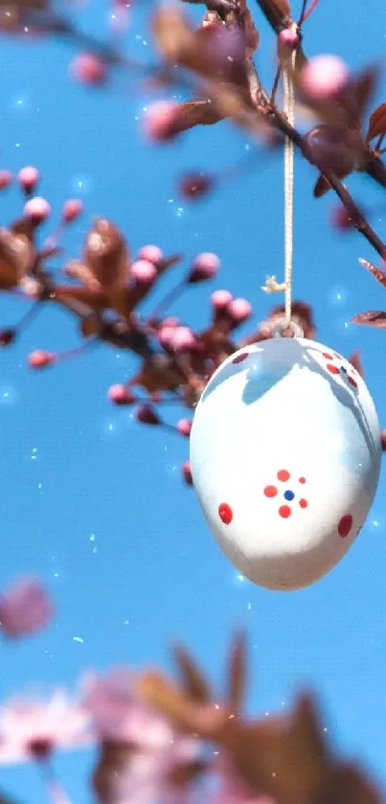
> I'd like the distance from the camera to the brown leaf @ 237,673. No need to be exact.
about 29 cm
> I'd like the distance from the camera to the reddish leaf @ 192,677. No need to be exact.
about 29 cm
